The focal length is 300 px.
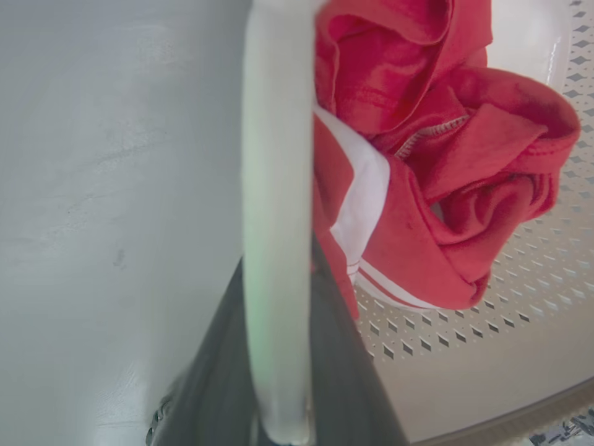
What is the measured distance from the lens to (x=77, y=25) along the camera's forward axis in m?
0.208

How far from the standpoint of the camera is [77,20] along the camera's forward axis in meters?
0.207

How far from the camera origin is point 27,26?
0.201m

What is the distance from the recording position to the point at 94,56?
214 mm

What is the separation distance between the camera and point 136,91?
0.703 feet

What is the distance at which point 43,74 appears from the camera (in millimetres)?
209

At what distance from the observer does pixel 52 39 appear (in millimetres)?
208

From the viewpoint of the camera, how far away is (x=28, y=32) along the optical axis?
20.3 centimetres
